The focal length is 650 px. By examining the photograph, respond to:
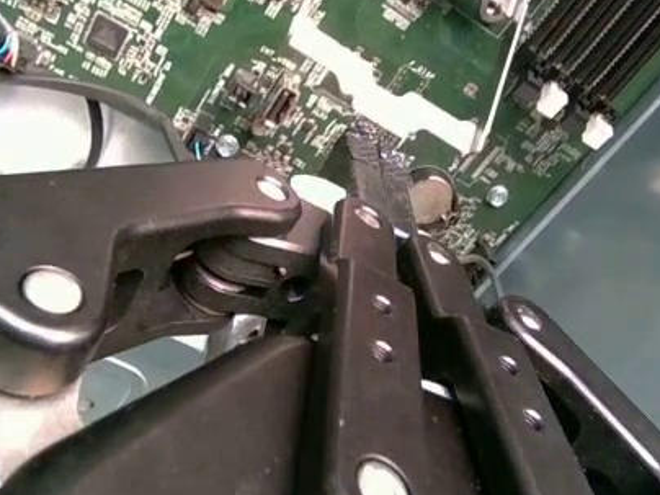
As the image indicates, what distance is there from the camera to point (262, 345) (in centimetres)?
8.4

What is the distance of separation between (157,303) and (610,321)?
0.143 meters

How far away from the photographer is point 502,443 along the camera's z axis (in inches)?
3.16

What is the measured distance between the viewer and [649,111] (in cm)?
21.9

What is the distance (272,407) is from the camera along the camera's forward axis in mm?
75

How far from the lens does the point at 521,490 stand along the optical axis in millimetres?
74

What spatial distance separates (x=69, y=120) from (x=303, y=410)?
0.192 meters

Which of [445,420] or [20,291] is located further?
[445,420]

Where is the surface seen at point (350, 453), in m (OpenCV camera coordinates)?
(0.002, 0.020, 0.064)

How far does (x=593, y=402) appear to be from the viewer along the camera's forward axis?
106mm

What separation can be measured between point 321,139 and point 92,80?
80 millimetres

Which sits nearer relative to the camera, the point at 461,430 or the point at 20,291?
the point at 20,291

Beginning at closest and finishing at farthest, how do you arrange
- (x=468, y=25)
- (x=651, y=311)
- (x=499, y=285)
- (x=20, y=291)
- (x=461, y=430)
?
(x=20, y=291) < (x=461, y=430) < (x=651, y=311) < (x=468, y=25) < (x=499, y=285)

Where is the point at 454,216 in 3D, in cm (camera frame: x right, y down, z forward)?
(4.7, -1.2, 24.4)

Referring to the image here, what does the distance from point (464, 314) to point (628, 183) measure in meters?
0.131

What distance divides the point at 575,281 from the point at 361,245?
0.130m

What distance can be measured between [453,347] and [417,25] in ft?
0.453

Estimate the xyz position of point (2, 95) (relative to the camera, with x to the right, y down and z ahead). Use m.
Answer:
(-0.118, -0.055, 0.228)

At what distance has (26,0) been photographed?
0.197m

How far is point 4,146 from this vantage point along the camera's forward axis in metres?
0.238

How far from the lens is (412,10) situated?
204mm

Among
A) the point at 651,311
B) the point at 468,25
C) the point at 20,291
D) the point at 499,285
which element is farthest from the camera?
the point at 499,285
